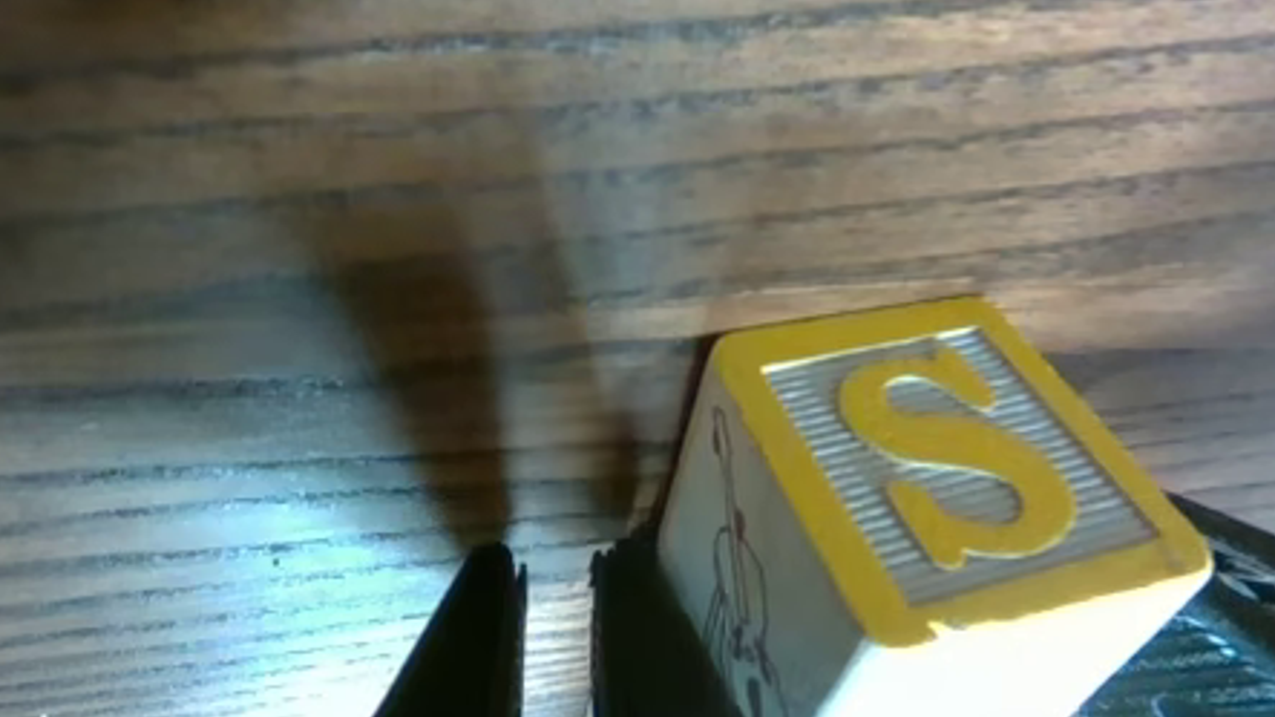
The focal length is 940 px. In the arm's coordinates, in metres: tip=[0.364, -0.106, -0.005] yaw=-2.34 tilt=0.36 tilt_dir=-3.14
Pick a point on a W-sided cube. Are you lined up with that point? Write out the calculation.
W-sided cube: pixel (933, 557)
Where the gripper would land: (528, 555)
Error right in the image ≈ 0.024 m
Error up in the image ≈ 0.029 m
Image right, in the arm's axes = (cos(yaw), sin(yaw)) = (cos(-2.34), sin(-2.34)) = (-0.696, -0.718)
Image up, in the arm's axes = (-sin(yaw), cos(yaw)) = (0.718, -0.696)
Move = error right × image right + error up × image up = 0.024 × (-0.696, -0.718) + 0.029 × (0.718, -0.696) = (0.004, -0.037) m
Goal = tip + move = (0.364, -0.106) + (0.004, -0.037) = (0.368, -0.143) m
Length of the move = √(0.004² + (-0.037)²) = 0.037 m
Lined up (within 0.02 m)? 0.037 ≥ 0.02, so no
